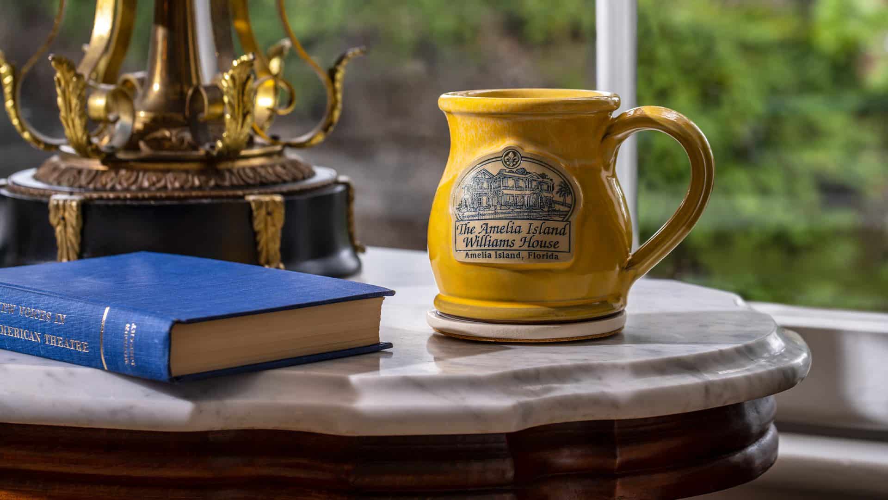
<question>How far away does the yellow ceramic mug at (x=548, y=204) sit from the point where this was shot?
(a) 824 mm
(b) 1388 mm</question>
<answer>a</answer>
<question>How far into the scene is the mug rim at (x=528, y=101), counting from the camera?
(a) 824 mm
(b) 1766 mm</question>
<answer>a</answer>
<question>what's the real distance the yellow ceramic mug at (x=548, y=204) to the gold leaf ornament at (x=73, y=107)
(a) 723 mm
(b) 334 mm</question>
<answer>b</answer>
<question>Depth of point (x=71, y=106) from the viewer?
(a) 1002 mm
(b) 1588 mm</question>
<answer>a</answer>
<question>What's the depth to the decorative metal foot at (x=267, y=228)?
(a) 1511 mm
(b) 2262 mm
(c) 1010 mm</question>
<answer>c</answer>
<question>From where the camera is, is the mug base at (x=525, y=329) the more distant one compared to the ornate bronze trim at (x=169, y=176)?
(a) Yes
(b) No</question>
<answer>b</answer>
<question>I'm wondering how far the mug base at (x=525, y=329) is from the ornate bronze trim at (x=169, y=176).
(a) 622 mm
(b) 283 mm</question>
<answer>b</answer>
